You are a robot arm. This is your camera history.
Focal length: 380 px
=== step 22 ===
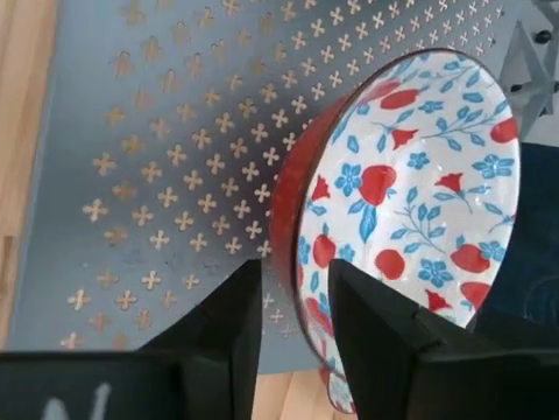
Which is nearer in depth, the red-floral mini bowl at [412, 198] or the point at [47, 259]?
The point at [47, 259]

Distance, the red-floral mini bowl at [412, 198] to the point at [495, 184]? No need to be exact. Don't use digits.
Thirty-five millimetres

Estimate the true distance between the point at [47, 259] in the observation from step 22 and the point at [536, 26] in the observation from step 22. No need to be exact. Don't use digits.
Two thousand five hundred thirty-eight millimetres

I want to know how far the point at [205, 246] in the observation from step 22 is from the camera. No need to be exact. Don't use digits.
One hundred fifty millimetres

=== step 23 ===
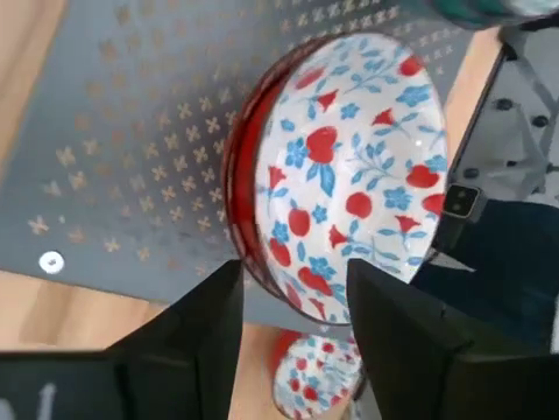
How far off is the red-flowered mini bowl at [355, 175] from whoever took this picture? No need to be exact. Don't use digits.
One hundred ninety-eight millimetres

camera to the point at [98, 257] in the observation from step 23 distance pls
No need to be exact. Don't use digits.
One hundred seventy-three millimetres

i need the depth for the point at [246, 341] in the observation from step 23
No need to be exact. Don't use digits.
Four hundred sixteen millimetres

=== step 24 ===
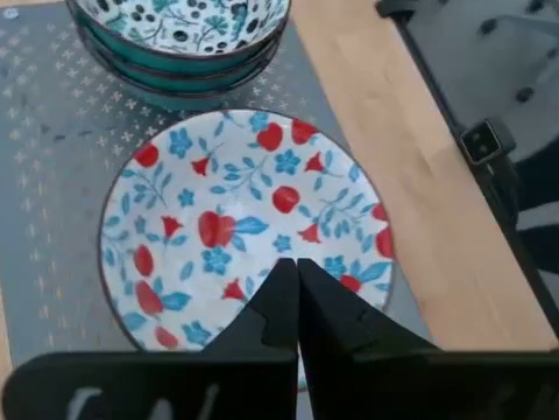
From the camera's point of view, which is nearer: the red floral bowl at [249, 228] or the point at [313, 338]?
The point at [313, 338]

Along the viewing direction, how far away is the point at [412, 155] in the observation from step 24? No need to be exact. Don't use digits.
Four hundred seventy-eight millimetres

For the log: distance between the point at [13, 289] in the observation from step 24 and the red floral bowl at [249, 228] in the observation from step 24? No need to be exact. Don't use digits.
One hundred thirty-two millimetres

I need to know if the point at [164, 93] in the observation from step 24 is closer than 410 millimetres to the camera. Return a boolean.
True

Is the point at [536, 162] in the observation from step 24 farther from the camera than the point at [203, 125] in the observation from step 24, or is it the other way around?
The point at [536, 162] in the observation from step 24

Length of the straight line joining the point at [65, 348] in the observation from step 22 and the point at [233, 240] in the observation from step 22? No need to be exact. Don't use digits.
Seventy-two millimetres

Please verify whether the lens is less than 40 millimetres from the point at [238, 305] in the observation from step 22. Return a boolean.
False

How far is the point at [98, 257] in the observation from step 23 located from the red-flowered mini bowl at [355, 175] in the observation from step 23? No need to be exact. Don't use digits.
One hundred thirty-three millimetres

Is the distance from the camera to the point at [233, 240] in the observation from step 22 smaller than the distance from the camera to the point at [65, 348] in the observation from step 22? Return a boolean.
False

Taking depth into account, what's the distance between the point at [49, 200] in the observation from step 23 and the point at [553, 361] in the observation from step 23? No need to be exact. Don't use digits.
One hundred seventy-four millimetres

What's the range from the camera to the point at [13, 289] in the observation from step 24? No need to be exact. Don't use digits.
One hundred ninety-five millimetres

